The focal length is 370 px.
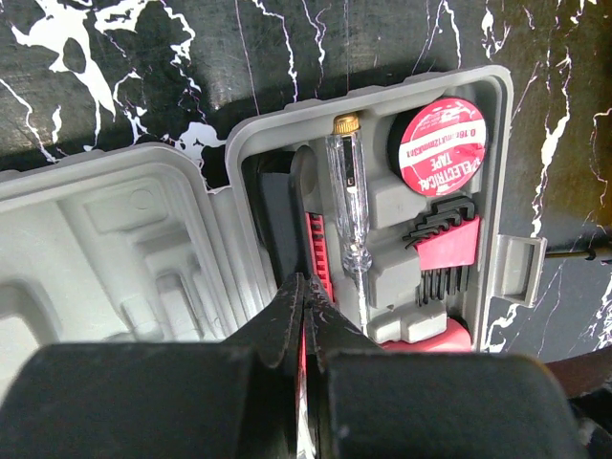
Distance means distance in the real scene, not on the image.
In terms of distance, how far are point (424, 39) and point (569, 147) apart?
12.3 centimetres

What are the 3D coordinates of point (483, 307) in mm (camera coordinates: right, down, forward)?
(100, 42, 210)

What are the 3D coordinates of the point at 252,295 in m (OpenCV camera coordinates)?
(-0.022, 0.026, 0.154)

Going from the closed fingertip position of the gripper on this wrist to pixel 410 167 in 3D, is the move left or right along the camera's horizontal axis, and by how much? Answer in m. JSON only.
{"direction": "right", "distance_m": 0.045}

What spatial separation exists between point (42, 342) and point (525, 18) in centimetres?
24.3

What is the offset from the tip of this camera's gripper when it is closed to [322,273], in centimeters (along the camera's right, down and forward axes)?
(0.9, -0.2, 1.2)

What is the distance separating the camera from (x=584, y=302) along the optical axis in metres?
0.296

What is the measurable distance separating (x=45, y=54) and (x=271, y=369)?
0.417 feet

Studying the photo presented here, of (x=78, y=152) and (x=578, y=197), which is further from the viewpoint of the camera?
(x=578, y=197)

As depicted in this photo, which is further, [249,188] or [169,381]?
[249,188]

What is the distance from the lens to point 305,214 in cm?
13.8

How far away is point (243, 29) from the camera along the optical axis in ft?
0.427

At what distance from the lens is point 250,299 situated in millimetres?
154

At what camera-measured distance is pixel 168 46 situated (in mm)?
125

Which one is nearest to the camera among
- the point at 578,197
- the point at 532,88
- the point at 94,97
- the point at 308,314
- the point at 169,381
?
the point at 169,381

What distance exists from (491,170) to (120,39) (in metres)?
0.158

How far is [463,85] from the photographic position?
0.518 ft

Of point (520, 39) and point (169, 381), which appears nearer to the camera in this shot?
point (169, 381)

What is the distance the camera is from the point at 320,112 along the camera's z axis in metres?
0.133

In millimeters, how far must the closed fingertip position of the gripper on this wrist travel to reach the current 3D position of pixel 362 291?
43

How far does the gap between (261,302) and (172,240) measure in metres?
0.044

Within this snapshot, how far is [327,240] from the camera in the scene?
16.5 cm

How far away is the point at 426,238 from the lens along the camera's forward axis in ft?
0.603

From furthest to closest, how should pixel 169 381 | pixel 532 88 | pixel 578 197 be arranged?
pixel 578 197 → pixel 532 88 → pixel 169 381

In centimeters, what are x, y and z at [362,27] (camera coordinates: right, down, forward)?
(2.2, -8.0, 14.5)

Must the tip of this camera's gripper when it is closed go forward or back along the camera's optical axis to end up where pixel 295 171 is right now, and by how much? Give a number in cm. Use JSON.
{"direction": "back", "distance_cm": 1.9}

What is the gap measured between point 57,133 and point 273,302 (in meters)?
0.093
